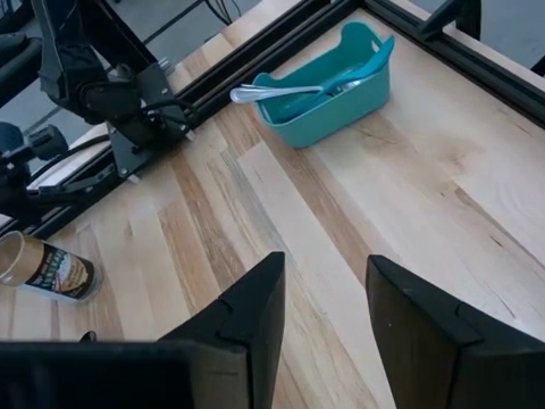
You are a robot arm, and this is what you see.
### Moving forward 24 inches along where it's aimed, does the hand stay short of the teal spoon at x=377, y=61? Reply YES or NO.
NO.

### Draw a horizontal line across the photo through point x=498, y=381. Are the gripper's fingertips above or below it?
The gripper's fingertips appear above point x=498, y=381 in the photo.

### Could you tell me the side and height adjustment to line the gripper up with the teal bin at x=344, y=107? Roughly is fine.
2 inches right, 1 inch up.

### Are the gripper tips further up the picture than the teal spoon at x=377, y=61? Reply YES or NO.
NO.

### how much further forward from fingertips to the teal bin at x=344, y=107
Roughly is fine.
13 inches.

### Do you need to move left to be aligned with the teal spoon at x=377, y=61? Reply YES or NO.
NO.

